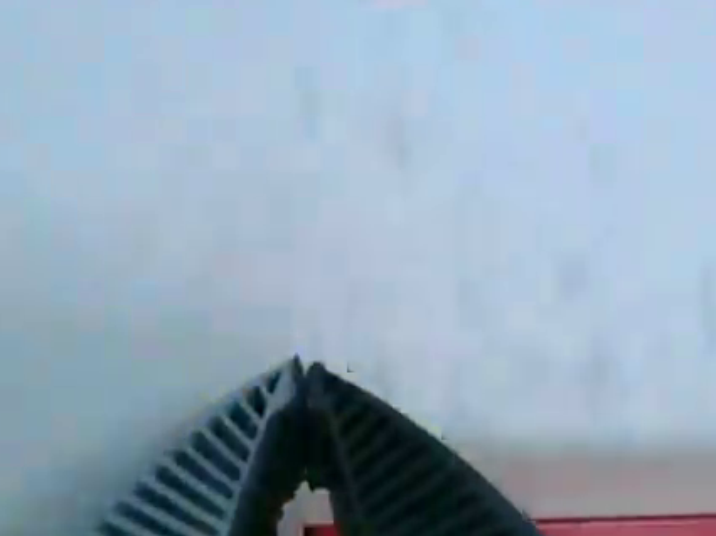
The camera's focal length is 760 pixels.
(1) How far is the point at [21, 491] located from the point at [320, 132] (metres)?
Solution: 0.081 metres.
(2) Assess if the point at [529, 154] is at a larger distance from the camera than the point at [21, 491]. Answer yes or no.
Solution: Yes.
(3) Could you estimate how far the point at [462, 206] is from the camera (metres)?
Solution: 0.150 metres.
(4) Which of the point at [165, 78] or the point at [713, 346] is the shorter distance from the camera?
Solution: The point at [165, 78].
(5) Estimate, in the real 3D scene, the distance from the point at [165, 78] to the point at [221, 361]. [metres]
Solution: 0.053 metres.
